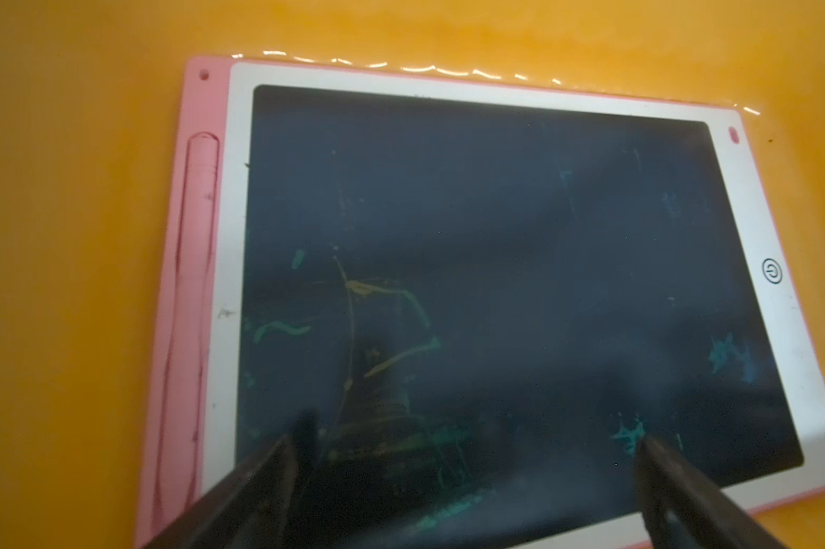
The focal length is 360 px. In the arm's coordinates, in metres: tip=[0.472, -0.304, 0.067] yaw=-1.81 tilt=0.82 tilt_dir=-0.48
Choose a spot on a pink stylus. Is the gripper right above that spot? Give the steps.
Pink stylus: pixel (201, 254)
Going straight down, the gripper lands at: (440, 430)
Offset right in the image ≈ -0.084 m
Offset up in the image ≈ 0.055 m
Image right, in the arm's axes = (cos(yaw), sin(yaw)) = (cos(-1.81), sin(-1.81)) = (-0.237, -0.972)
Image up, in the arm's axes = (-sin(yaw), cos(yaw)) = (0.972, -0.237)
Move = offset right * image right + offset up * image up = -0.084 * (-0.237, -0.972) + 0.055 * (0.972, -0.237) = (0.073, 0.069) m
New position = tip + move = (0.472, -0.304) + (0.073, 0.069) = (0.545, -0.235) m
Distance to move = sqrt(0.073^2 + 0.069^2) = 0.100 m
Lined up (within 0.02 m)? 0.100 >= 0.02, so no
